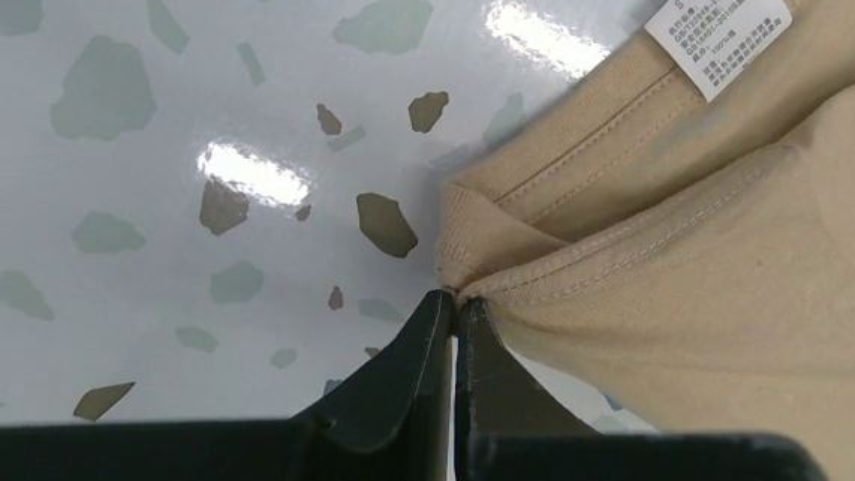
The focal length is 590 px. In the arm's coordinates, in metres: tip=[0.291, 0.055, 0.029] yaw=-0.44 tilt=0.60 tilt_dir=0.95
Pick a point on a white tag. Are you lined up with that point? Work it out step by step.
White tag: pixel (719, 27)
Spot straight below the gripper: (451, 277)
Offset right in the image ≈ 0.072 m
Offset up in the image ≈ 0.069 m
Image right, in the arm's axes = (cos(yaw), sin(yaw)) = (cos(-0.44), sin(-0.44)) = (0.905, -0.426)
Image up, in the arm's axes = (-sin(yaw), cos(yaw)) = (0.426, 0.905)
Move = offset right * image right + offset up * image up = 0.072 * (0.905, -0.426) + 0.069 * (0.426, 0.905) = (0.095, 0.032) m
New position = tip + move = (0.291, 0.055) + (0.095, 0.032) = (0.386, 0.087) m
Length of the move = sqrt(0.095^2 + 0.032^2) = 0.100 m
Lined up (within 0.02 m)? 0.100 >= 0.02, so no
